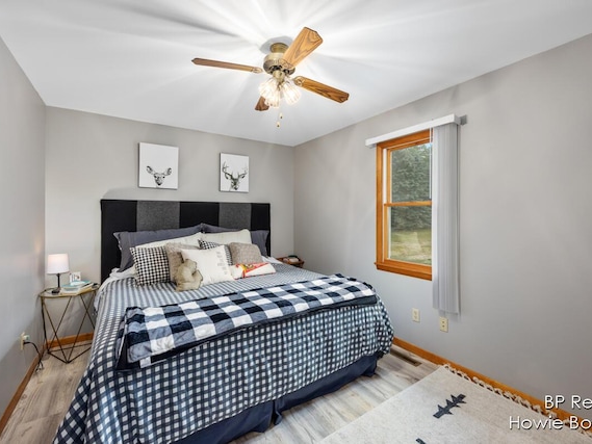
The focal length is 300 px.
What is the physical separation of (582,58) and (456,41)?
0.77 m

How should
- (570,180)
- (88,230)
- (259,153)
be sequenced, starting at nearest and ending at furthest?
(570,180) → (88,230) → (259,153)

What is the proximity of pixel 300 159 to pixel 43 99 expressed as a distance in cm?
282

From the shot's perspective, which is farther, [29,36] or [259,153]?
[259,153]

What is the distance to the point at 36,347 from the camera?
2.63m

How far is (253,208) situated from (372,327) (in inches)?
93.9

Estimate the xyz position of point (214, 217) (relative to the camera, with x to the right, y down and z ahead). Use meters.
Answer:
(-1.01, -0.05, 3.80)

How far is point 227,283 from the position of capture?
261cm

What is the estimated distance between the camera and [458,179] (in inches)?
94.4

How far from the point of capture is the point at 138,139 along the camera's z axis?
3.37 m

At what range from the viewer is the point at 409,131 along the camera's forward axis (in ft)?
8.67

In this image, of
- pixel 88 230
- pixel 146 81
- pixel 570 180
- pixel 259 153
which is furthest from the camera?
pixel 259 153

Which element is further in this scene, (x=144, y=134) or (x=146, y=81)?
(x=144, y=134)

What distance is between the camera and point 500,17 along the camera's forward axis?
5.22 feet

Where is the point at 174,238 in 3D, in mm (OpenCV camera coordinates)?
(-1286, 177, 3223)

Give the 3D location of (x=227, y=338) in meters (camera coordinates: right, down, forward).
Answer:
(-0.37, 0.64, 1.65)

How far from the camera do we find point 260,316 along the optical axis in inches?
68.2

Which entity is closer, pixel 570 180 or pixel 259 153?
pixel 570 180

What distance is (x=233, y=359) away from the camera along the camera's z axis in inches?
65.0

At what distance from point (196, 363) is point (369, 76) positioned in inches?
89.1

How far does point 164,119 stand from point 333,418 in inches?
126

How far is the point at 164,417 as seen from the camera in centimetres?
144

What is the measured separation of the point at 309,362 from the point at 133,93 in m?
2.61
